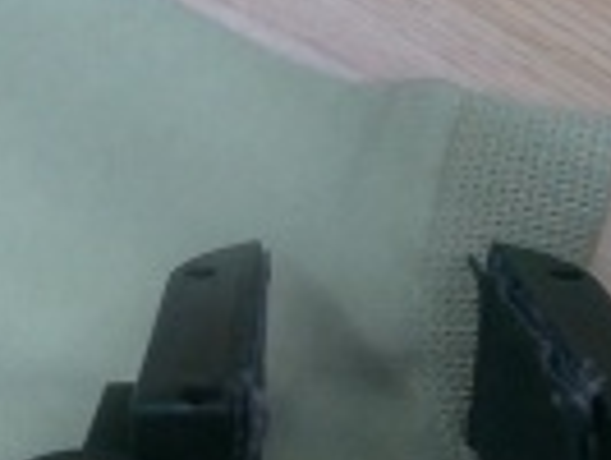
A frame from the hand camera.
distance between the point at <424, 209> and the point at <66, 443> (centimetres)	4.3
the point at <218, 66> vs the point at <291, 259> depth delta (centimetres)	2.9
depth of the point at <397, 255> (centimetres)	10.1
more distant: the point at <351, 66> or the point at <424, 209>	point at <351, 66>
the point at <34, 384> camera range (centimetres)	11.0
